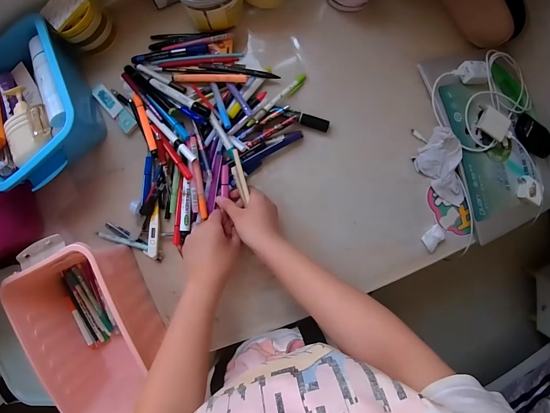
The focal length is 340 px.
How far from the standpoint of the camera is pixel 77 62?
20.15 inches

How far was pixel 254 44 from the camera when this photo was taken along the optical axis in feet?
4.47

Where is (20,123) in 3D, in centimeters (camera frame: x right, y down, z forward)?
(-40.0, -14.8, 40.9)

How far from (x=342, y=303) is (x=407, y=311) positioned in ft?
4.18

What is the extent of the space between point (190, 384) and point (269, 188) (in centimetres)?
33.4

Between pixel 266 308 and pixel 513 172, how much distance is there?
22.19 inches

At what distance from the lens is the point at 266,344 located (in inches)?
18.00

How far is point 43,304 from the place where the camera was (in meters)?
0.47

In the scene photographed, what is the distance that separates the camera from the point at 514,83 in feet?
1.73

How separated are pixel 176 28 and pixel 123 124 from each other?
0.20 meters

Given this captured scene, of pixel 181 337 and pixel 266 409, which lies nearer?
pixel 266 409

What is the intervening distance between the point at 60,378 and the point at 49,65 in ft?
1.72

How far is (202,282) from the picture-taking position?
43.3 cm

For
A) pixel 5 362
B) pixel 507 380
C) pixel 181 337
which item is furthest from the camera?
pixel 507 380

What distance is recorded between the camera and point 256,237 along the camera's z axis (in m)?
0.46

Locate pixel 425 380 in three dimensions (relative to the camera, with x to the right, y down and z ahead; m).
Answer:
(0.156, 0.171, 0.279)

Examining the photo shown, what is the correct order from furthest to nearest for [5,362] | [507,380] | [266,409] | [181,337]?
1. [507,380]
2. [5,362]
3. [181,337]
4. [266,409]

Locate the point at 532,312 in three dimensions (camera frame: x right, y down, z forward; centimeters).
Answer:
(131.1, 47.9, 124.7)

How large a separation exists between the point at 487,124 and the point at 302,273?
45.5cm

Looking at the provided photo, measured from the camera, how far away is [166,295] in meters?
0.57

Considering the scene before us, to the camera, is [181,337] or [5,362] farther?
[5,362]

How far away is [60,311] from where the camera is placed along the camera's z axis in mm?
502
